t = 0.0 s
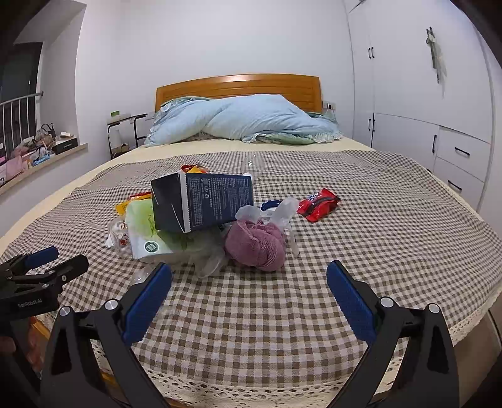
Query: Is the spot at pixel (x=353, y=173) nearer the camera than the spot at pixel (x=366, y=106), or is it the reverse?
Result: That would be the spot at pixel (x=353, y=173).
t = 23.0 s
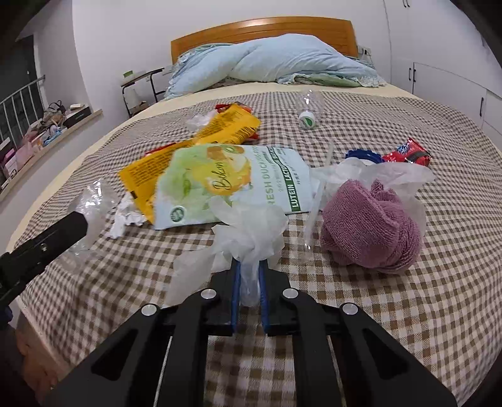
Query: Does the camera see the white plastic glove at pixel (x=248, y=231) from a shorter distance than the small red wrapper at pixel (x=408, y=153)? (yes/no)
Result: Yes.
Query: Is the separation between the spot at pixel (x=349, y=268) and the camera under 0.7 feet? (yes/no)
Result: Yes.
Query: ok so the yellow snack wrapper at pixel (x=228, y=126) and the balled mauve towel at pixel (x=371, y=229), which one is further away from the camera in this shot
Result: The yellow snack wrapper is deeper.
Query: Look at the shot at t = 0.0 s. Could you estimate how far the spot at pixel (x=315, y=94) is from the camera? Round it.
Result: Close to 6 feet.
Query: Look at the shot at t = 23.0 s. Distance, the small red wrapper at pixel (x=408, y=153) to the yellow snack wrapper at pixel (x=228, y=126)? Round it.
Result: Approximately 1 foot.
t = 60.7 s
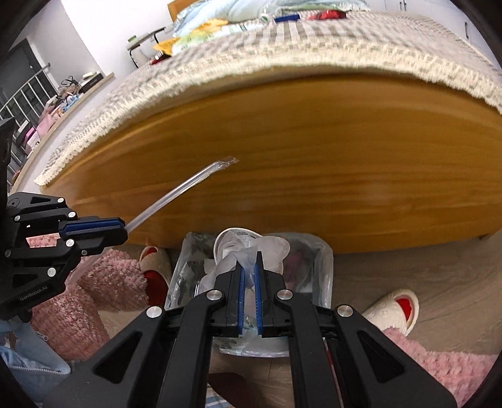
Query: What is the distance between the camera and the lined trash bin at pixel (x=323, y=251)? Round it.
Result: About 1 foot.
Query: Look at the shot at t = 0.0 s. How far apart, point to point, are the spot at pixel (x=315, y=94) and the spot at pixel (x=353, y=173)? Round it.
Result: roughly 5 feet
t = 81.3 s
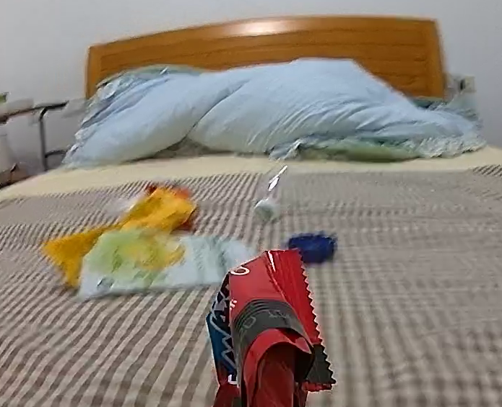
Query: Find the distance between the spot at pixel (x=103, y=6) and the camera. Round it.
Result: Somewhere near 7 feet.
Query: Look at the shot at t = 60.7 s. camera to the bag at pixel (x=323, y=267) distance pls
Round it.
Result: It's roughly 1 foot from the lens.
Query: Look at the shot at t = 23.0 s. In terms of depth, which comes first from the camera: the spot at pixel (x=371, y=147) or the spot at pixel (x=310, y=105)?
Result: the spot at pixel (x=371, y=147)
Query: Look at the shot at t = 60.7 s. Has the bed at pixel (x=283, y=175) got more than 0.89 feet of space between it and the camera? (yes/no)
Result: No.
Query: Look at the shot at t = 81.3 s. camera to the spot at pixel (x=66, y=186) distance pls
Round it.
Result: About 4 feet.
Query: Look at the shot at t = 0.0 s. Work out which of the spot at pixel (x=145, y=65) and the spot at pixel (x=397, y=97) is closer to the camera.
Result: Pretty sure it's the spot at pixel (x=397, y=97).
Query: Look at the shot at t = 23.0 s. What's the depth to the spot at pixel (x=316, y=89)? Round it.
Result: 2 feet from the camera.
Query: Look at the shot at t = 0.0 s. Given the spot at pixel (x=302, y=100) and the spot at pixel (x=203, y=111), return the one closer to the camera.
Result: It's the spot at pixel (x=203, y=111).
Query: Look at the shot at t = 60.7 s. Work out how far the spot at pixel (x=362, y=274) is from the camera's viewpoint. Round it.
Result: Looks like 1 foot.
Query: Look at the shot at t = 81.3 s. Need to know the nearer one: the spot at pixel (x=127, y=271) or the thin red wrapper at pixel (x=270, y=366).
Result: The closer one is the thin red wrapper at pixel (x=270, y=366).
